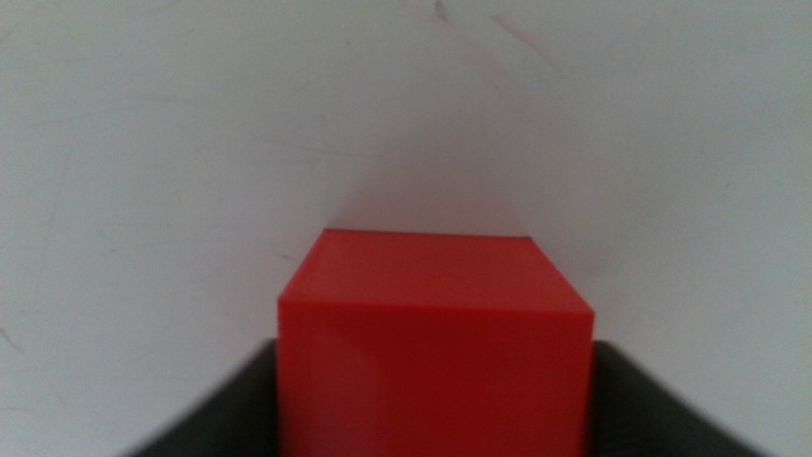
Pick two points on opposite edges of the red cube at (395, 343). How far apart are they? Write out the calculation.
Real span ≈ 5.5 cm
Endpoints: (278, 343), (590, 343)
Span in the image = 590 − 278 = 312 px
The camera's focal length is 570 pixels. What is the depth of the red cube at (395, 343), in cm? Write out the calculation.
Distance = focal length × real span / span in the image = 570 × 5.5 / 312 = 10.0 cm
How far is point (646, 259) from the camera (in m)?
0.152
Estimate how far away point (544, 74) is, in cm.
14.2
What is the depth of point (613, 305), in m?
0.154
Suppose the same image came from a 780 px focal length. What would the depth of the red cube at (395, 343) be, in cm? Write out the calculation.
Distance = focal length × real span / span in the image = 780 × 5.5 / 312 = 13.8 cm
